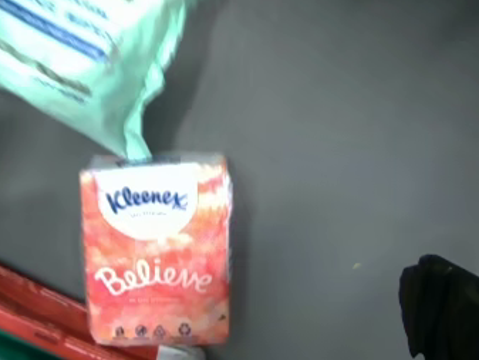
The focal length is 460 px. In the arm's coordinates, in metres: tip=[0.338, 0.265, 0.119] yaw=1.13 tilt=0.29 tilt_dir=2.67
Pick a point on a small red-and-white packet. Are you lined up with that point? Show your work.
Small red-and-white packet: at (158, 202)
Spot straight below the gripper: (189, 175)
Error right in the image: about -0.011 m
Error up in the image: about -0.010 m
Image right, in the arm's axes = (cos(yaw), sin(yaw)) = (cos(1.13), sin(1.13)) = (0.427, 0.904)
Image up, in the arm's axes = (-sin(yaw), cos(yaw)) = (-0.904, 0.427)
Move = error right * image right + error up * image up = -0.011 * (0.427, 0.904) + (-0.010) * (-0.904, 0.427) = (0.004, -0.014) m
New position = tip + move = (0.338, 0.265) + (0.004, -0.014) = (0.342, 0.251) m
Distance to move = sqrt(0.004^2 + (-0.014)^2) = 0.015 m
Lined up (within 0.02 m)? 0.015 < 0.02, so yes
